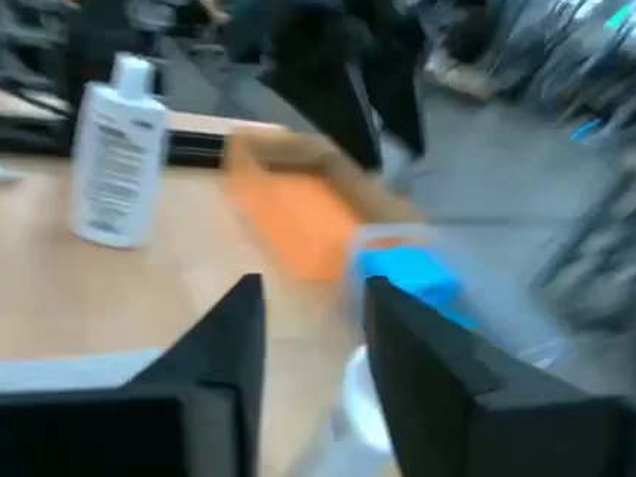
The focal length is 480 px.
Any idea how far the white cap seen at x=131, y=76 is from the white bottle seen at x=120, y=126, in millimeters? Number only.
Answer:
43
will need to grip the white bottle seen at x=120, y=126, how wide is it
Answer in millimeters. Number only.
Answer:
77
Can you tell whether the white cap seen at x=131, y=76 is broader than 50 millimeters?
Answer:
no
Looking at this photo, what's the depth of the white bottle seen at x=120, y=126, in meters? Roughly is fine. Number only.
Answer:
0.41
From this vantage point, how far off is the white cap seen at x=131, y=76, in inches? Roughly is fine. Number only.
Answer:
16
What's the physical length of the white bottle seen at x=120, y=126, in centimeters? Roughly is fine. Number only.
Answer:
18
